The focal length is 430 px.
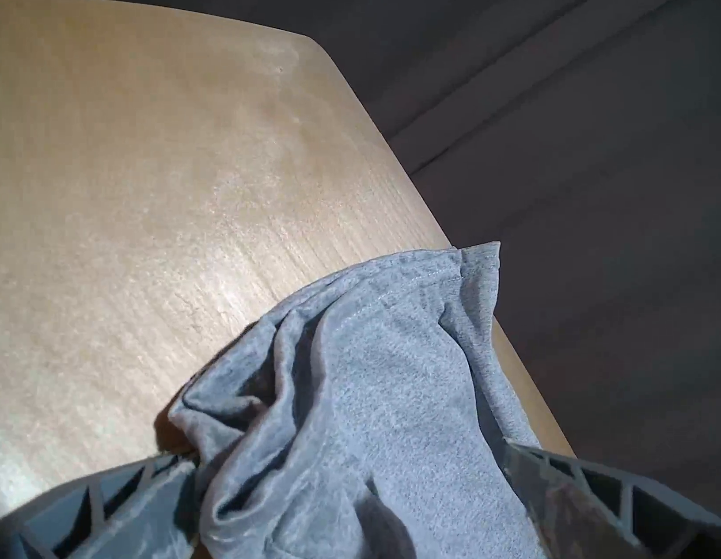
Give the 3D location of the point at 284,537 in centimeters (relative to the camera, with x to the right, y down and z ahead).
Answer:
(-1.9, 6.2, 9.6)

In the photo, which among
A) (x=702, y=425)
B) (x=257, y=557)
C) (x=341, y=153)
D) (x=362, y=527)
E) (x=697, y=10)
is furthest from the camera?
(x=702, y=425)

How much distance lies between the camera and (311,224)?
20.7 cm

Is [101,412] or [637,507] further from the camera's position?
[101,412]

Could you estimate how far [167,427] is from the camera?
0.110 metres

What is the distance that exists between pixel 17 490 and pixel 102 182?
0.092 metres

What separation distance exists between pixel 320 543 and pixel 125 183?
0.125 m

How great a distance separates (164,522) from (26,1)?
18.3 centimetres

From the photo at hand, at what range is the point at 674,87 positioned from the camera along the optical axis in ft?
2.124

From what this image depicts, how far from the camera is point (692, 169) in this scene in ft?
2.223

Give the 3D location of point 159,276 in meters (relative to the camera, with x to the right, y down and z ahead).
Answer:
(-0.062, -0.002, 0.132)

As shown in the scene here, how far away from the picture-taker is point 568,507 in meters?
0.075

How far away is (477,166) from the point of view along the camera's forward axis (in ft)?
2.674

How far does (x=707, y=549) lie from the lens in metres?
0.051

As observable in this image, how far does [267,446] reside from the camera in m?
0.102

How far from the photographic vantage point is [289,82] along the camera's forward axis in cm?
25.9

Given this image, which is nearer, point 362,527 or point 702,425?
point 362,527

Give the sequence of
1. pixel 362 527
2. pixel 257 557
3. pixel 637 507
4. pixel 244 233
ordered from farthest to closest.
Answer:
1. pixel 244 233
2. pixel 362 527
3. pixel 257 557
4. pixel 637 507

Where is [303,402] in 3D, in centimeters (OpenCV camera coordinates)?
(-1.6, 3.4, 11.9)

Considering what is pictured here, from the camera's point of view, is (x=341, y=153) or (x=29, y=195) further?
(x=341, y=153)

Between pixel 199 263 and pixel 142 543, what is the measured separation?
9.4cm

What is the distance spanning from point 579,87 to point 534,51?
0.320ft

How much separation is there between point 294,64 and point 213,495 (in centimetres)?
26.4
